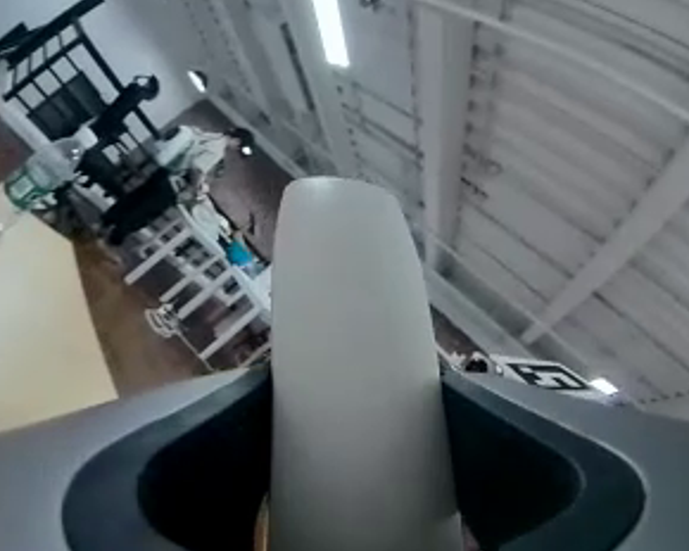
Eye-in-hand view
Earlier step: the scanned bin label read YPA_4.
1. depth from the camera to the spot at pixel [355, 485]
The depth is 0.08 m.
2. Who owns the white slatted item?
The photo can't show who owns it, so I can't tell.
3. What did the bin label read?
YPA_4
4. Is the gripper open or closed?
I can't tell for sure, since only one pale finger-like part is clearly visible.
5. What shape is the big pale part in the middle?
It is long and upright, with a rounded top that narrows slightly.
